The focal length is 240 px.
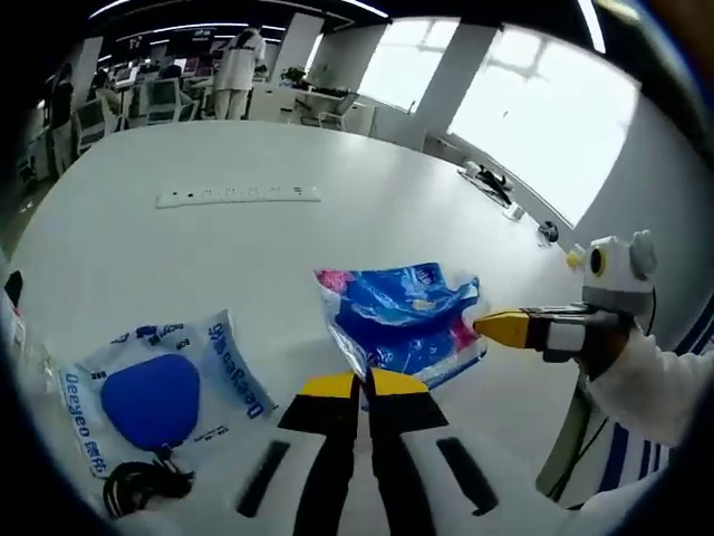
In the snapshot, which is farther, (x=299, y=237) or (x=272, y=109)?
(x=272, y=109)

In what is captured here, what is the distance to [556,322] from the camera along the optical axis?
5.21 inches

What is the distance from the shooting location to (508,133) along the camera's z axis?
70.14 inches

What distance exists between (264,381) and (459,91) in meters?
3.14

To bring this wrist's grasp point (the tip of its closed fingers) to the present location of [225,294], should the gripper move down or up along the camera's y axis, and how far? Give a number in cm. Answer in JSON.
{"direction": "up", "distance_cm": 2.1}

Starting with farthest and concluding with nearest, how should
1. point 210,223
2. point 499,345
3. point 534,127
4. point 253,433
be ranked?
point 534,127
point 499,345
point 210,223
point 253,433

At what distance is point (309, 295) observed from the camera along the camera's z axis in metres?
0.26

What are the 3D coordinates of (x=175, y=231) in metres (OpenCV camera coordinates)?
(-0.252, -0.046, 0.238)

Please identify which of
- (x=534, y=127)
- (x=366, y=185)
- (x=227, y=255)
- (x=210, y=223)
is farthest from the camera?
(x=534, y=127)

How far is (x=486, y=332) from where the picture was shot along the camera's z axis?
0.17 metres

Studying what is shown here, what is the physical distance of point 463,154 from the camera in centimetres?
213.6

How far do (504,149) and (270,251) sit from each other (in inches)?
98.66

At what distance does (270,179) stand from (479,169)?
4.538ft

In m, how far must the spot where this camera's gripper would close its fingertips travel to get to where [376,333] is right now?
0.02

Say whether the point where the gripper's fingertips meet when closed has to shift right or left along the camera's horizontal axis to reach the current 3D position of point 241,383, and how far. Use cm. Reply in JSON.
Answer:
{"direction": "left", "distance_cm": 9.0}

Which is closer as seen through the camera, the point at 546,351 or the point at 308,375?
the point at 546,351

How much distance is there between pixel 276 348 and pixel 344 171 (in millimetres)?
476

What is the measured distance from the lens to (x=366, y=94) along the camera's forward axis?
3.42 metres

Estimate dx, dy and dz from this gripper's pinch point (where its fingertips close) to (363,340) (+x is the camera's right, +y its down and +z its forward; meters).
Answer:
(0.002, -0.007, 0.010)

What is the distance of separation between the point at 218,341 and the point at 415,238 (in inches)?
14.35

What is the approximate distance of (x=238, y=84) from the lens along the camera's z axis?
152.2 centimetres

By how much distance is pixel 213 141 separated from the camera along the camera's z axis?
0.47 metres

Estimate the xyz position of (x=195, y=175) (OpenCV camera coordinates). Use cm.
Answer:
(-31.8, -17.0, 33.8)

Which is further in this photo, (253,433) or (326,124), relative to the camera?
(326,124)

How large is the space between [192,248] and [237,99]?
2480mm

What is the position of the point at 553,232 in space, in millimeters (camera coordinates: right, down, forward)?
(1128, -196, 1048)

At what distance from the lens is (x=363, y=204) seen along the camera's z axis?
0.45 metres
